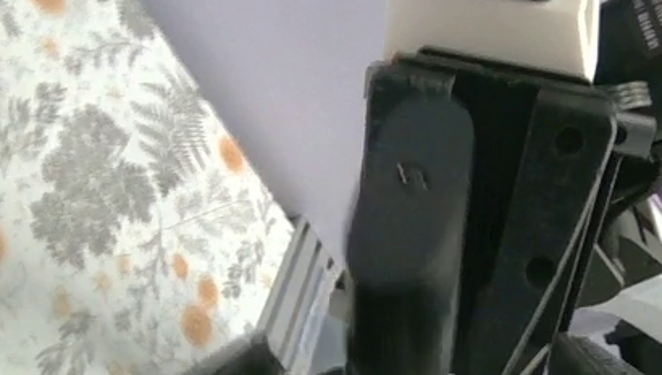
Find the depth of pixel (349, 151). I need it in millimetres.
812 mm
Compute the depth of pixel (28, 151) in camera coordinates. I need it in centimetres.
54.5 cm
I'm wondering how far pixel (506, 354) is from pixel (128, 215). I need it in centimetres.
49.3 cm
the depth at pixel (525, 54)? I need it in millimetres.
185 mm
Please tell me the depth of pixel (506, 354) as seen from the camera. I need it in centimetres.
16.4 cm
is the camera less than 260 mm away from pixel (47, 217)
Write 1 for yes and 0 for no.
0
